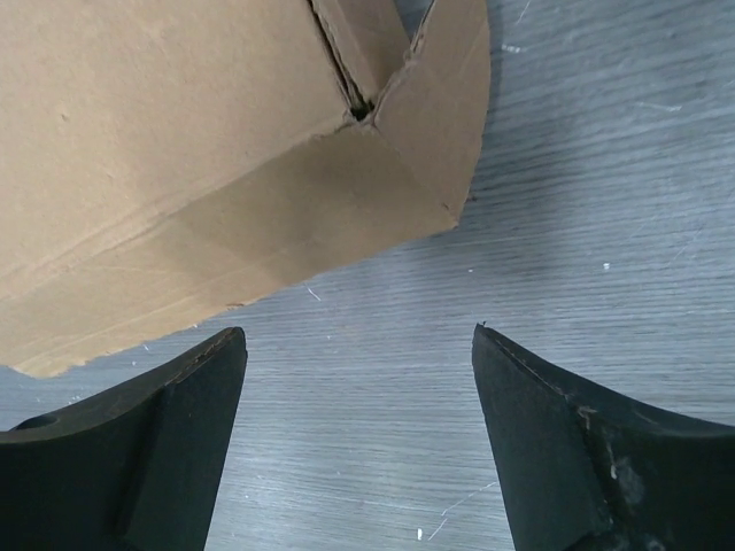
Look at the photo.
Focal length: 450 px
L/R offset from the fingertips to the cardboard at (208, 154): Left 3.9 centimeters
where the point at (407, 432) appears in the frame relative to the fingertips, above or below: Below
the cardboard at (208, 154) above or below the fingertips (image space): Above
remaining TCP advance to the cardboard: 2.1 centimeters
